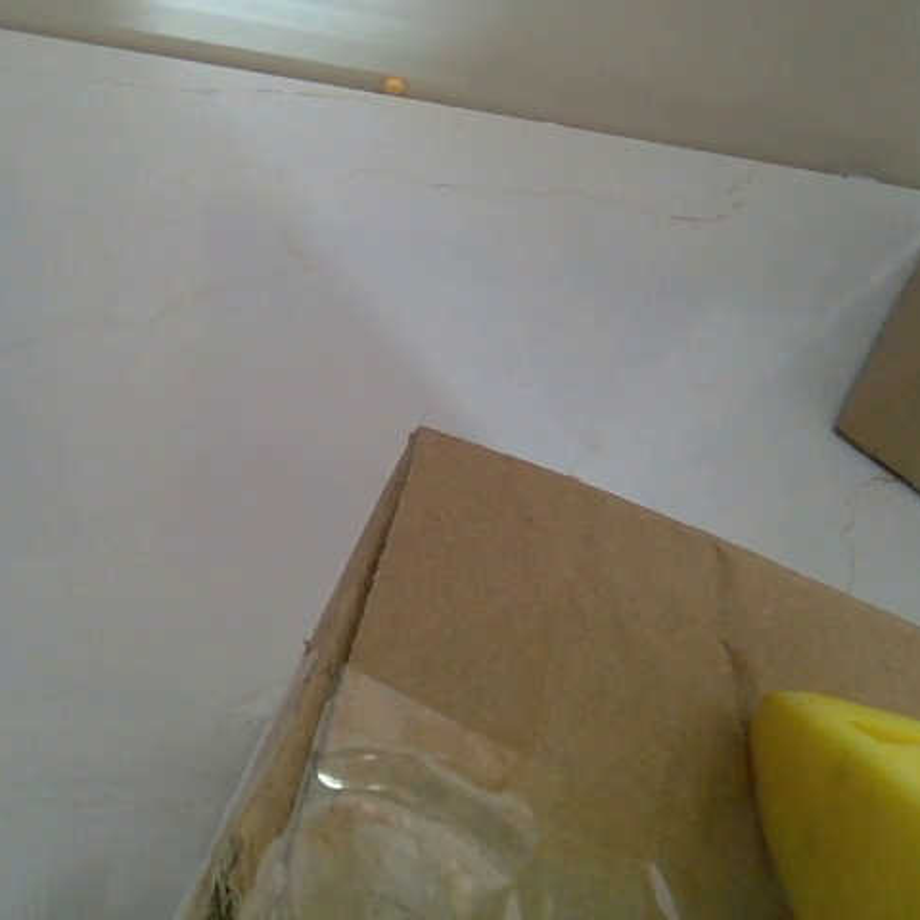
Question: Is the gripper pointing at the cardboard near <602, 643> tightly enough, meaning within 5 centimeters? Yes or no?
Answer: yes

